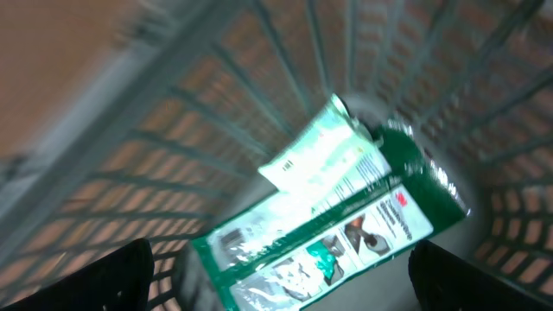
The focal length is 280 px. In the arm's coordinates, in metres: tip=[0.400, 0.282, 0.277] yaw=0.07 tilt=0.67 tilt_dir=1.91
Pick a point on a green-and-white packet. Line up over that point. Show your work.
Green-and-white packet: at (327, 205)
Where the gripper would land: (319, 221)
Error right in the image ~ 0.008 m
Error up in the image ~ 0.019 m
Image right, in the arm's axes = (cos(yaw), sin(yaw)) = (cos(0.07), sin(0.07)) = (0.998, 0.070)
Image up, in the arm's axes = (-sin(yaw), cos(yaw)) = (-0.070, 0.998)
Move = error right * image right + error up * image up = 0.008 * (0.998, 0.070) + 0.019 * (-0.070, 0.998) = (0.007, 0.020) m
Goal = tip + move = (0.400, 0.282) + (0.007, 0.020) = (0.407, 0.302) m
Distance to move = sqrt(0.007**2 + 0.020**2) = 0.021 m
Lined up before moving (within 0.02 m)? 0.021 >= 0.02, so no
